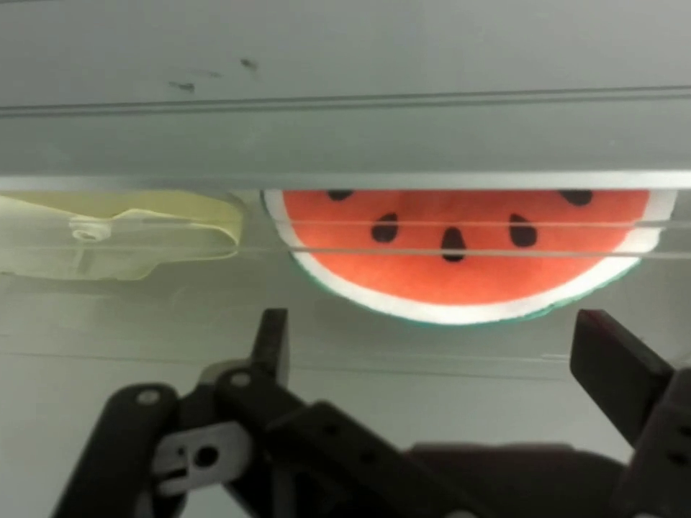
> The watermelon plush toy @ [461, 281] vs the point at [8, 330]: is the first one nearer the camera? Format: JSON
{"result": true}
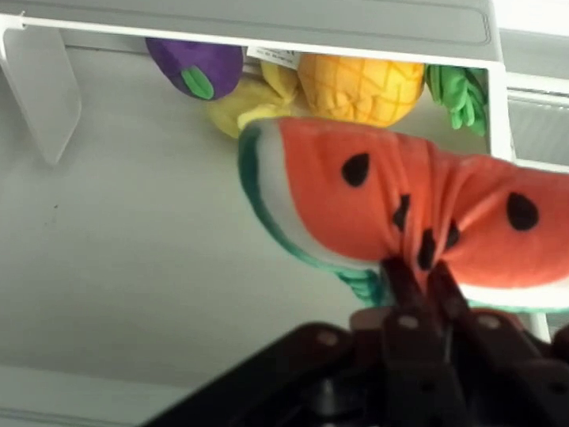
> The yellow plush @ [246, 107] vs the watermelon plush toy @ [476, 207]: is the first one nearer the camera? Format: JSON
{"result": false}
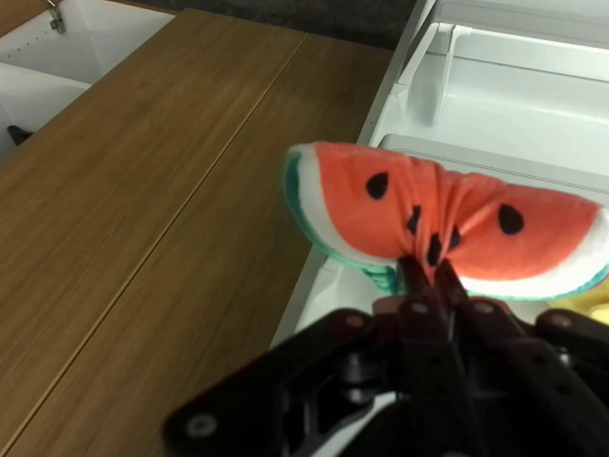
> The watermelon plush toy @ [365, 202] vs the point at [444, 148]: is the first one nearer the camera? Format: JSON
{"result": true}
